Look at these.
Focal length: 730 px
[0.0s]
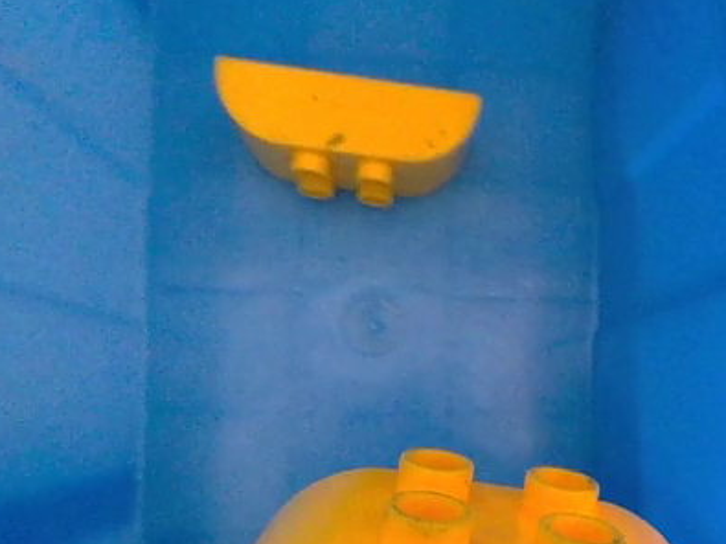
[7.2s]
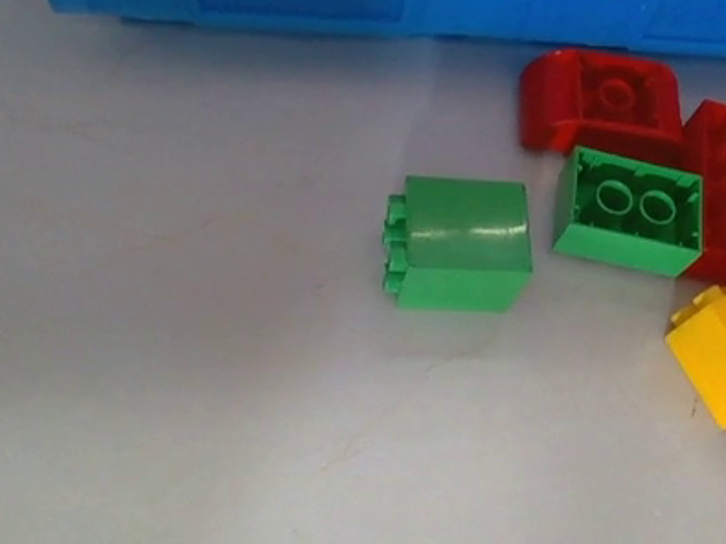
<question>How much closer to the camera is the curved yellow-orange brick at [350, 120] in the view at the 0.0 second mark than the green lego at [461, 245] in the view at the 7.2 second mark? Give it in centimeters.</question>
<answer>4.5 centimeters</answer>
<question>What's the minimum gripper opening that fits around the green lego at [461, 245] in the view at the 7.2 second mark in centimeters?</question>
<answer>4.5 centimeters</answer>
